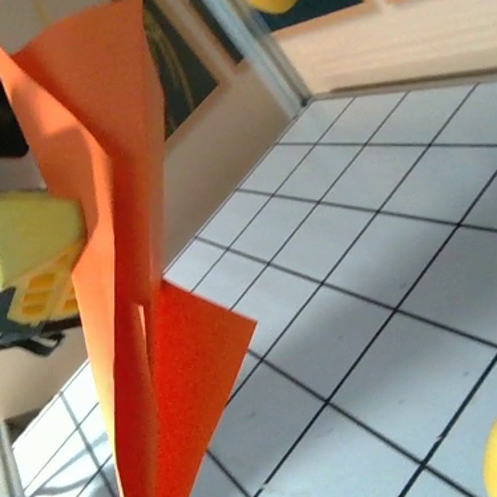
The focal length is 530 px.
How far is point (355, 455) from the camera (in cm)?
38.9
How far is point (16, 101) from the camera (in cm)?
19.8
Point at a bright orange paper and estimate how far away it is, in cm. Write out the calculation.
Position in the image: (166, 350)
Edges: (74, 17), (200, 462)
Span in pixels = √((200 - 74)² + (462 - 17)²) = 462 px
Physical span ≈ 15.5 cm
Depth = focal length × physical span / span in pixels = 530 × 15.5 / 462 = 17.8 cm
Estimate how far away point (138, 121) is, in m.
0.170
